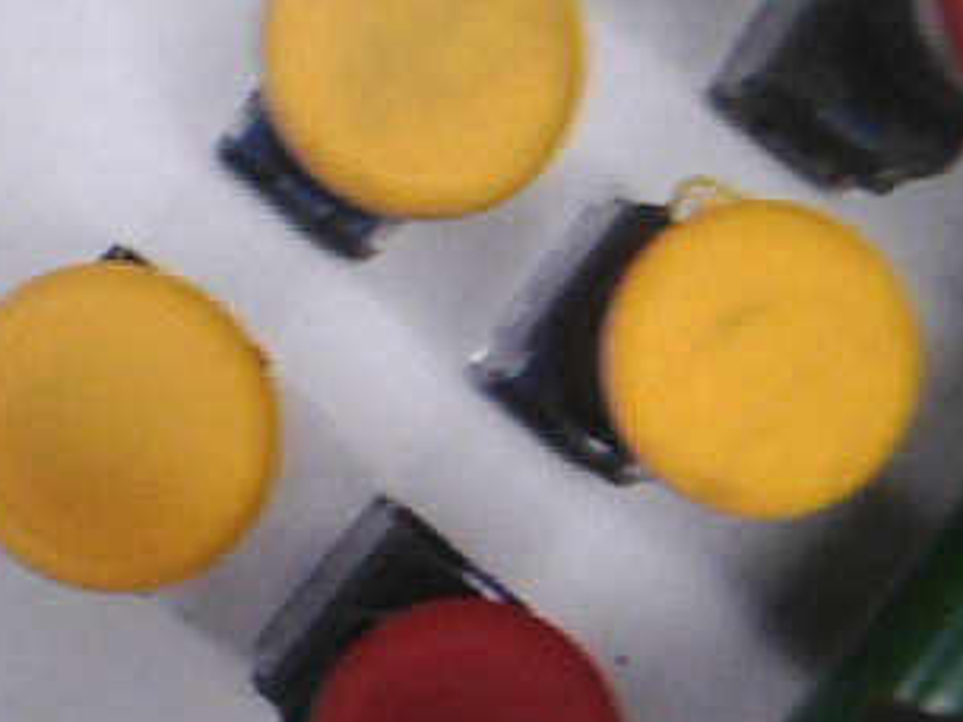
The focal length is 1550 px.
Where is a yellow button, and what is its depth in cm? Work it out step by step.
Location: (422, 23)
Endpoints: (264, 50), (581, 50)
Apparent size = 581 − 264 = 317 px
Real size ≈ 3.7 cm
Depth = focal length × real size / apparent size = 1550 × 3.7 / 317 = 18.1 cm
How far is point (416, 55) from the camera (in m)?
0.179
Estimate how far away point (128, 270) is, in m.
0.179
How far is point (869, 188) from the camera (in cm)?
24.6
